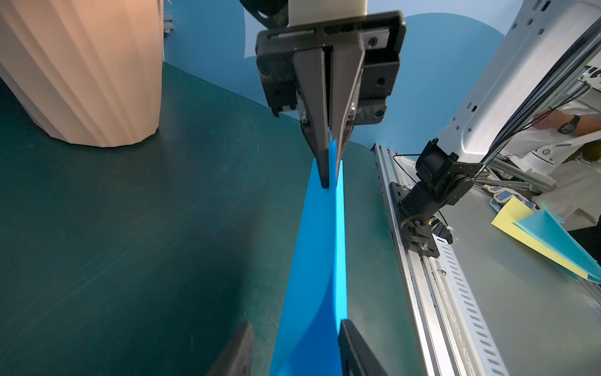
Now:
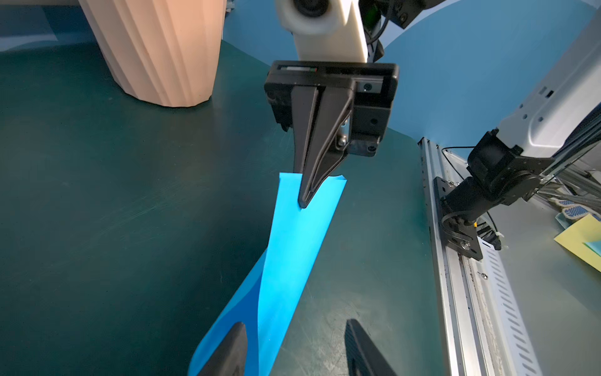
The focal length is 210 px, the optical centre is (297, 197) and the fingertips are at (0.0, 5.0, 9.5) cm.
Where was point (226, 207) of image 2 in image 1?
[189, 255]
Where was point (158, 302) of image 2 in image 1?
out of view
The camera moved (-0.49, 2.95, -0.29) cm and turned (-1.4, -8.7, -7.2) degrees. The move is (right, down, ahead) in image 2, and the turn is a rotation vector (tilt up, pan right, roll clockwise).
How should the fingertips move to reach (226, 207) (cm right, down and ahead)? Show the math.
In image 1: (189, 255)
Lens distortion: small, but non-square pixels can throw off triangulation
Estimated depth ≈ 25.5 cm
Right of the camera = (x − centre x) × depth ÷ focal length = (226 − 297) × 25.5 ÷ 210 = -8.6 cm
Down from the camera = (y − centre y) × depth ÷ focal length = (207 − 197) × 25.5 ÷ 210 = 1.2 cm
Offset = (right, down, depth) − fingertips = (-8.6, 1.2, 25.5) − (0.0, 5.0, 9.5) = (-8.6, -3.8, 16.0) cm
Is that point where the fingertips would close? no
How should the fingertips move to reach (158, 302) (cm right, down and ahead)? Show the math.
In image 1: out of view, so can't triangulate
Estimated depth ≈ 18.0 cm
Right of the camera ≈ -11.9 cm
Down from the camera ≈ 8.3 cm
Offset = (right, down, depth) − fingertips = (-11.9, 8.3, 18.0) − (0.0, 5.0, 9.5) = (-11.9, 3.3, 8.5) cm
Is that point where the fingertips would close? no
